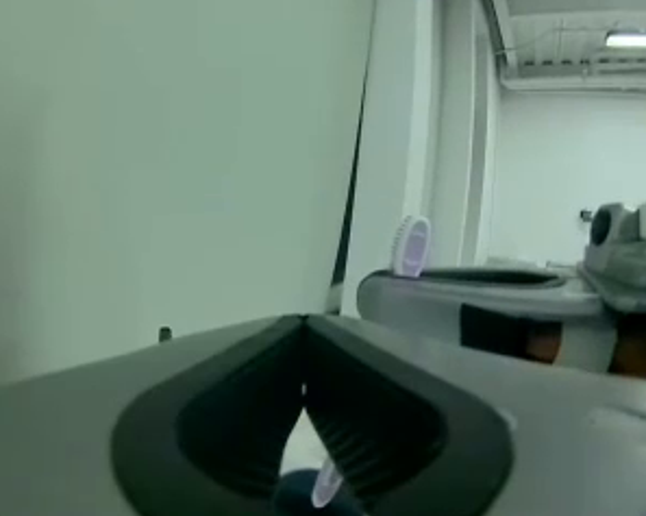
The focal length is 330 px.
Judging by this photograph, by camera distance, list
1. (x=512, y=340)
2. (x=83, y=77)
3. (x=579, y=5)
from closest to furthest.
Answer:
(x=512, y=340), (x=83, y=77), (x=579, y=5)

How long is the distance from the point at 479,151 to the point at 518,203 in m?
1.526

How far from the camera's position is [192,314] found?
711 mm

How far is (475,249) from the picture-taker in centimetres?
268.9

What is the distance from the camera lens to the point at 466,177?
1.962 m

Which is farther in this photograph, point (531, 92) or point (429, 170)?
point (531, 92)

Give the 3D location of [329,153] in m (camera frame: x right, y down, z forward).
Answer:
(0.023, -0.330, 1.008)

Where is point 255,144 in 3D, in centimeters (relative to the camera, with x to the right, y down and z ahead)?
(-16.1, -26.3, 73.0)

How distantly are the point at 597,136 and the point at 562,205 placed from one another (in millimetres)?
956

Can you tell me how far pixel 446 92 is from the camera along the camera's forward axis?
186.1 cm

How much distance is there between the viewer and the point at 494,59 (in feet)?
9.217

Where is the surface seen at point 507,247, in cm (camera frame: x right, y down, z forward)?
(222.3, -4.4, 375.8)

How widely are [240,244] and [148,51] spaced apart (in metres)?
0.473

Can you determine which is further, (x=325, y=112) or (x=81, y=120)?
(x=325, y=112)

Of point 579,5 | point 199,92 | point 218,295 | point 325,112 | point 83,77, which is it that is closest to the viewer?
point 83,77

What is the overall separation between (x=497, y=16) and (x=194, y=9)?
274.9cm

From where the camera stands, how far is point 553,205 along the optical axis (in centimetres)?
347.6

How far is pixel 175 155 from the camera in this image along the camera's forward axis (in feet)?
1.840

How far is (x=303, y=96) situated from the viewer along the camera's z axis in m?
0.824

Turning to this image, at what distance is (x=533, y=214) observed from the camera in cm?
358.2

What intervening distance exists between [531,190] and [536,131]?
0.716 meters

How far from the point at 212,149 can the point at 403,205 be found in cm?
74.0
